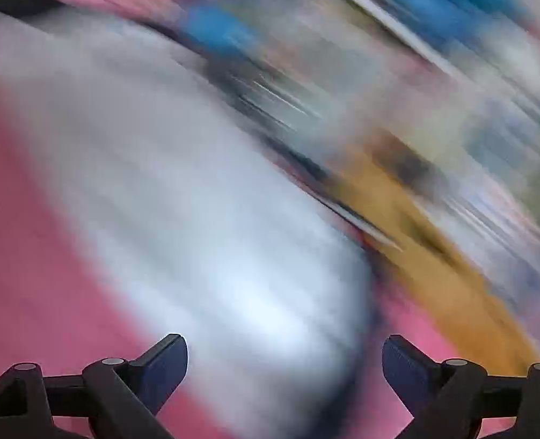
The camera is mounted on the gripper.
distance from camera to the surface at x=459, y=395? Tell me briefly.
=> The surface at x=459, y=395 appears at a camera distance of 7.2 cm.
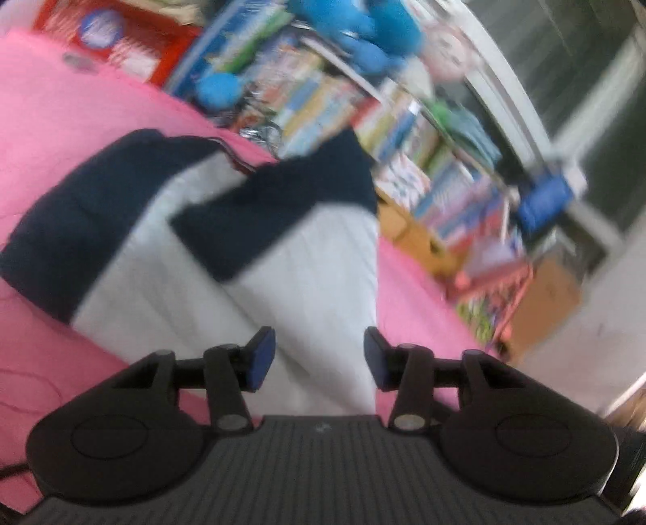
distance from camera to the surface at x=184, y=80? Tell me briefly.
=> The surface at x=184, y=80 appears at a camera distance of 41.8 cm.
